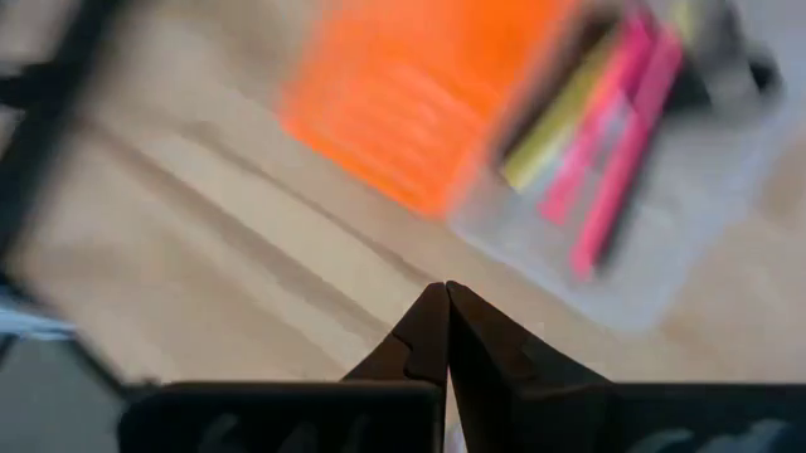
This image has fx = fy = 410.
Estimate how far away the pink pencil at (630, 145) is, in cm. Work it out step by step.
True span ≈ 16.1 cm
Edges: (578, 274), (675, 36)
Apparent span = √((675 - 578)² + (274 - 36)²) = 257 px
Depth = focal length · true span / apparent span = 410 · 16.1 / 257 = 25.7 cm
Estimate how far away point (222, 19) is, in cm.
37.8
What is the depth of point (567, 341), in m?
0.258
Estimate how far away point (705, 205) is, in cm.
24.3
